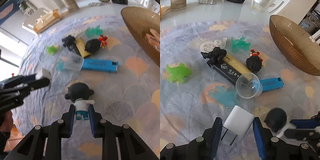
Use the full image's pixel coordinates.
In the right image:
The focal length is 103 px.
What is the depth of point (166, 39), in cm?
18.7
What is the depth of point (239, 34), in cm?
25.6
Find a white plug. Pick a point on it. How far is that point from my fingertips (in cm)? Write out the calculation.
Where the fingertips would meet: at (236, 120), depth ≈ 13.1 cm
White plug: at (238, 125), depth ≈ 10.4 cm
Forward = object depth - fingertip depth = 10.4 - 13.1 = -2.7 cm
Right of the fingertips ≈ 0.3 cm
Down from the fingertips ≈ -0.2 cm
Distance = sqrt(forward^2 + right^2 + down^2) = sqrt((-2.7)^2 + 0.3^2 + (-0.2)^2) = 2.7 cm
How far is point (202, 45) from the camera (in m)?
0.194
